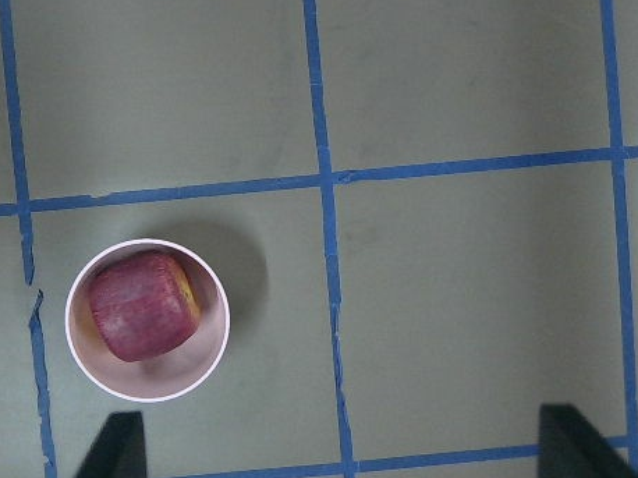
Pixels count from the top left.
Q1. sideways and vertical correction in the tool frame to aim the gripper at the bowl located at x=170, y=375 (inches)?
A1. left: 4.2 in, down: 4.7 in

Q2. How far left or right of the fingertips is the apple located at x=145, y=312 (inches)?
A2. left: 4.7 in

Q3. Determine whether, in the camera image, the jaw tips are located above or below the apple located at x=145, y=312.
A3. below

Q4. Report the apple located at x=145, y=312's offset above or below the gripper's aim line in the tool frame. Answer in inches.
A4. down: 2.5 in

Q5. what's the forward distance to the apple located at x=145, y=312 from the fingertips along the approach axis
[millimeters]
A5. roughly 303 mm

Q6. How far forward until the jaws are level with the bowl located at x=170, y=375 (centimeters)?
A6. roughly 32.4 cm

